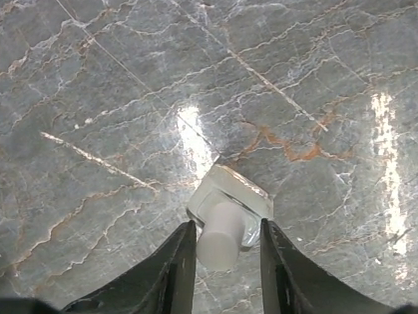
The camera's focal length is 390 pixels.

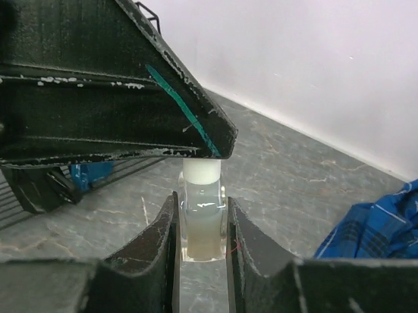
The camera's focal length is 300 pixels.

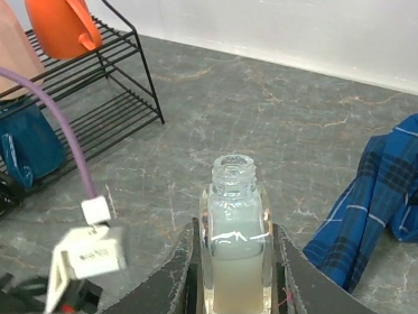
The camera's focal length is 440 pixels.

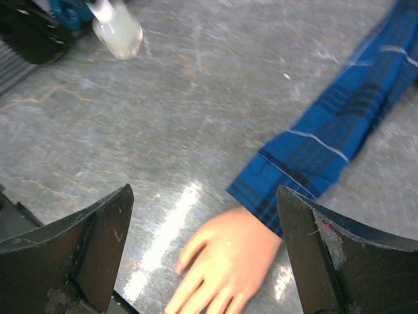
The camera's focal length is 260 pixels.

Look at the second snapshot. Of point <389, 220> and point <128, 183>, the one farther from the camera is point <128, 183>.
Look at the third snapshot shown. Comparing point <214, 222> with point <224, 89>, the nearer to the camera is point <214, 222>.
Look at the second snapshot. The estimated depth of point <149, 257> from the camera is 8 cm.
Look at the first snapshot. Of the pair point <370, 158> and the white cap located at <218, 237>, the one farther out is point <370, 158>.
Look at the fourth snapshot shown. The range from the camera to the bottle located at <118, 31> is 22 cm.
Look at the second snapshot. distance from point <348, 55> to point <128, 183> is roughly 50 cm
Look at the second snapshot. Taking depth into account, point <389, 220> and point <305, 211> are 14 cm apart.
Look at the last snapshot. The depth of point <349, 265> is 8 cm.
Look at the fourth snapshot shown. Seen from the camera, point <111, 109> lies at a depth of 39 cm.
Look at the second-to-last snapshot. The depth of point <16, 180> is 60 cm.
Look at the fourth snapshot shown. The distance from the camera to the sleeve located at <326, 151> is 26 cm.
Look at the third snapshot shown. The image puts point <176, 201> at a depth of 61 cm.
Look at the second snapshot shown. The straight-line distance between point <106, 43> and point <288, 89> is 67 cm.
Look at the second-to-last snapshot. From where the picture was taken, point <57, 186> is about 67 cm away.
